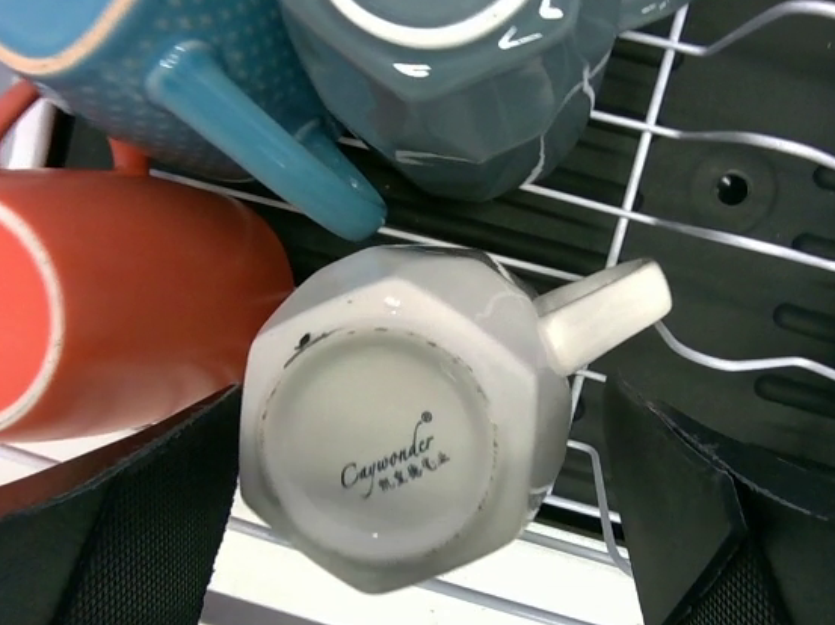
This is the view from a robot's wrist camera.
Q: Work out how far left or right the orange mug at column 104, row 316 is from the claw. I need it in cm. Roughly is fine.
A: 7 centimetres left.
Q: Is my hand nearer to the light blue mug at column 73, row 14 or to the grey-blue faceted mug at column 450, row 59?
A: The grey-blue faceted mug.
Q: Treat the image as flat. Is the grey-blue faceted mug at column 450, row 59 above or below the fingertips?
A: Above.
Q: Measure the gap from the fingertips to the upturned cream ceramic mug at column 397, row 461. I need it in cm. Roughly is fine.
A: 3 centimetres.
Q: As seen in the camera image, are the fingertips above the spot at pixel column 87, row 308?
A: No.
